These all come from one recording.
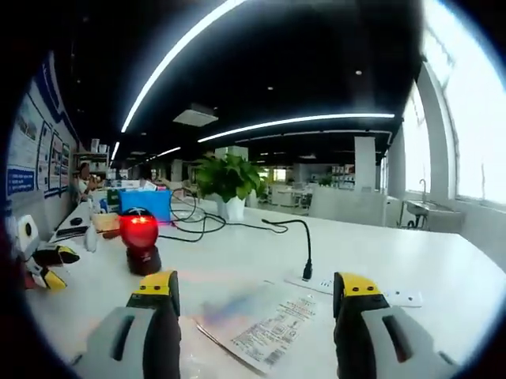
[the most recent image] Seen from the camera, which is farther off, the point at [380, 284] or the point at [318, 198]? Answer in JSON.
{"value": "point at [318, 198]"}
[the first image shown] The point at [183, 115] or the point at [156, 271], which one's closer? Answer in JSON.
{"value": "point at [156, 271]"}
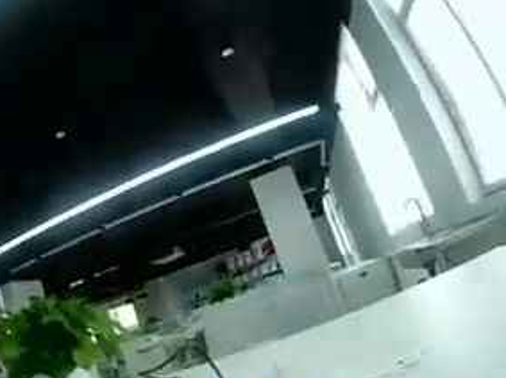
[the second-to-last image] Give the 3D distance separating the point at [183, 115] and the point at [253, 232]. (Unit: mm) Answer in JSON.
{"value_mm": 3937}
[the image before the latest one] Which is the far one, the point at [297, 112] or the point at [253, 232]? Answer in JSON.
{"value": "point at [297, 112]"}
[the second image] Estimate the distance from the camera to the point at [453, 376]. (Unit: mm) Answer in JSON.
{"value_mm": 307}
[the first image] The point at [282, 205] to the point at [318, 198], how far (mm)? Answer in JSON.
{"value_mm": 3403}
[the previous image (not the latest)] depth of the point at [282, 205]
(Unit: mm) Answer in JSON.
{"value_mm": 4362}
